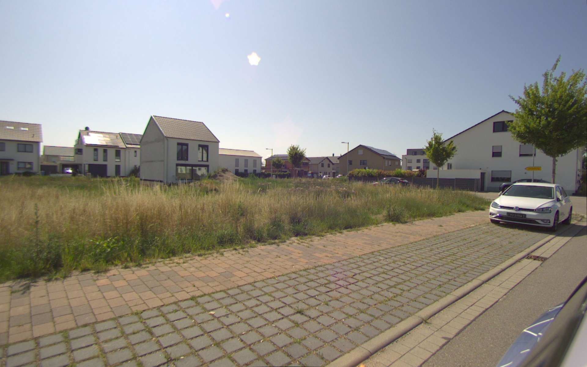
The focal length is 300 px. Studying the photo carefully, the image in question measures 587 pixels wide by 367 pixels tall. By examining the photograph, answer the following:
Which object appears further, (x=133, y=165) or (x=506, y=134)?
(x=133, y=165)

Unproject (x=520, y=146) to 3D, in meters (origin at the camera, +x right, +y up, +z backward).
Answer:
(26.11, 3.68, -34.37)

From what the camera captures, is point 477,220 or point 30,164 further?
point 30,164

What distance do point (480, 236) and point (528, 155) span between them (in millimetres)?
34230

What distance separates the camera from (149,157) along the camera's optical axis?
150 feet

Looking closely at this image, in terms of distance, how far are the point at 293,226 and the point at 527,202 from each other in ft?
25.6

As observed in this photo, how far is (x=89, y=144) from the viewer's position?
182ft

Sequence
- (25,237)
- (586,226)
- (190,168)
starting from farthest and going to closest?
(190,168) → (586,226) → (25,237)

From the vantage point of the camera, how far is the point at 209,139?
44.8 meters

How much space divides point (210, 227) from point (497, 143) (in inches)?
1575

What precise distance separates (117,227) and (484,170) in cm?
3902

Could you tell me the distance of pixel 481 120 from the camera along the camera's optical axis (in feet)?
121

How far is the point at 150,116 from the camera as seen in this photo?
149ft

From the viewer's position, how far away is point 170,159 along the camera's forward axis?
136 ft

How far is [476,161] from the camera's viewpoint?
3748cm

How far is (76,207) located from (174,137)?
3813cm

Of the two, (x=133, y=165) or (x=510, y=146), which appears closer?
(x=510, y=146)

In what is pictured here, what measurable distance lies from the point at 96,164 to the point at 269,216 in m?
61.2

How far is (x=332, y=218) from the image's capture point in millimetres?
8176

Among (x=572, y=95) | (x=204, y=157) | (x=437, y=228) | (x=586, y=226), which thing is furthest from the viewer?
(x=204, y=157)

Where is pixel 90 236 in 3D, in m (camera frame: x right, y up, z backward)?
(-3.32, -0.90, -5.04)

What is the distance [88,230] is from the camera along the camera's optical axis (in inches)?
218

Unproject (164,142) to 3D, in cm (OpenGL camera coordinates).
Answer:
(-1684, 482, -4076)
